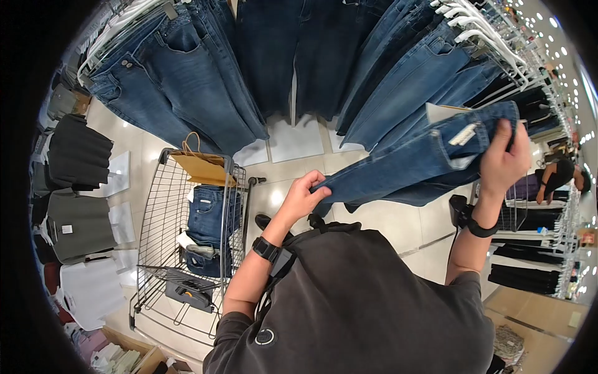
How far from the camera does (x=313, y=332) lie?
179 mm

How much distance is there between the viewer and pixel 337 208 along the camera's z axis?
1.483 metres

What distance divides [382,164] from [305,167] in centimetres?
125.7

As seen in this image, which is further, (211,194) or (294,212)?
(211,194)

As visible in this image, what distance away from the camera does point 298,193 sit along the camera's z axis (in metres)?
0.382

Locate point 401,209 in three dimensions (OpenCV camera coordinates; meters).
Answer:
(0.725, 0.138, 1.604)

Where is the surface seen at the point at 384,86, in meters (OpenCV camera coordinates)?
(0.232, -0.391, 0.592)

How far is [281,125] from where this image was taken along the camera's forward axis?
56.62 inches

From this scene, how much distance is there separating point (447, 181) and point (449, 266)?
199 mm

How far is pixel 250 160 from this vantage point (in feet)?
4.533

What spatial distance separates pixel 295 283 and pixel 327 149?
1.329m

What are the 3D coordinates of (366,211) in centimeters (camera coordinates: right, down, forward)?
(37.8, 14.8, 153.3)

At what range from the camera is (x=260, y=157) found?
1411mm

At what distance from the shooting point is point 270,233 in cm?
37.6

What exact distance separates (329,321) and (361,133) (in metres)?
0.995

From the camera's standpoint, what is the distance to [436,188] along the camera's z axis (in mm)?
380

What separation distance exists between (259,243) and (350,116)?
82.8 centimetres

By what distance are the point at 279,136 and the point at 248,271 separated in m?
1.258

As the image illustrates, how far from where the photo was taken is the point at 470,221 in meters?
0.252
